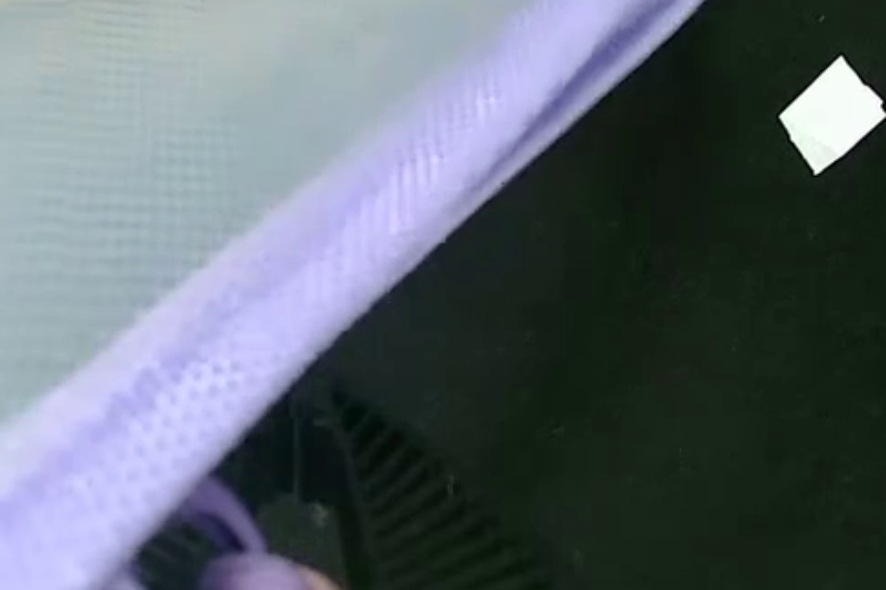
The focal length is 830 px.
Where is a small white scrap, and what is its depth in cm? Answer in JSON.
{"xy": [833, 112], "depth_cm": 23.2}
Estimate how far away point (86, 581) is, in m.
0.069
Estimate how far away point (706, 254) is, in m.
0.243
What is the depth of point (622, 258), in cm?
24.4
